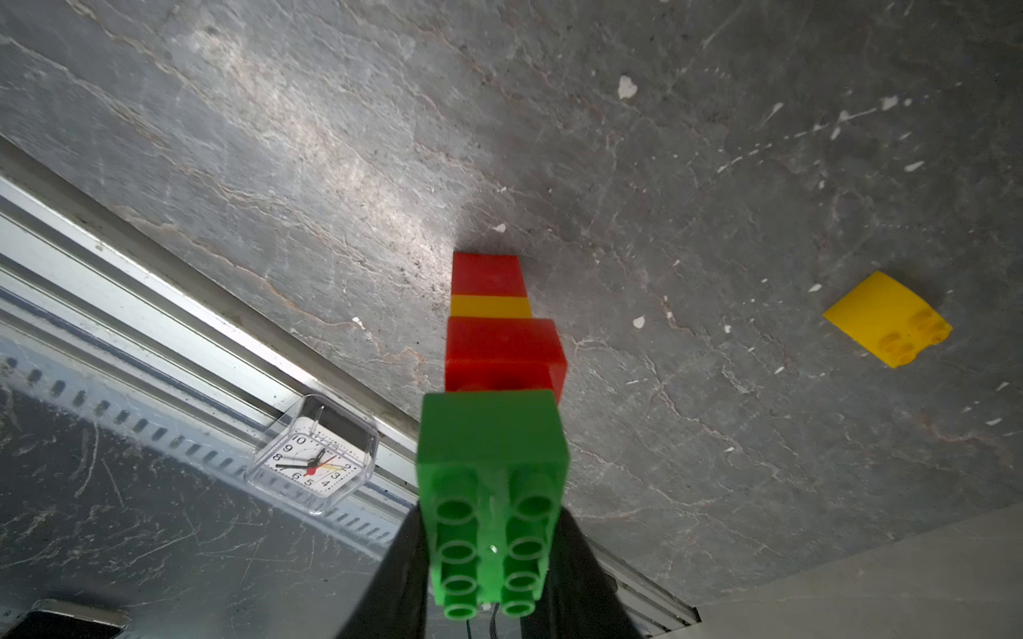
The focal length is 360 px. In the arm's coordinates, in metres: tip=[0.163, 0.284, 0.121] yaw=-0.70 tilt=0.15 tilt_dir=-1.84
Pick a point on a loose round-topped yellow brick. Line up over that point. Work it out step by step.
Loose round-topped yellow brick: pixel (886, 318)
Spot straight below the gripper: (482, 293)
Offset right in the image ~ 0.218 m
Offset up in the image ~ -0.012 m
Image right, in the arm's axes = (cos(yaw), sin(yaw)) = (cos(-0.70), sin(-0.70)) = (0.765, -0.644)
Image up, in the arm's axes = (-sin(yaw), cos(yaw)) = (0.644, 0.765)
Move = offset right * image right + offset up * image up = 0.218 * (0.765, -0.644) + (-0.012) * (0.644, 0.765) = (0.159, -0.150) m
New position = tip + move = (0.163, 0.284) + (0.159, -0.150) = (0.322, 0.134) m
Length of the move = sqrt(0.159**2 + (-0.150)**2) = 0.219 m
Already lined up (within 0.02 m)? 0.219 >= 0.02, so no
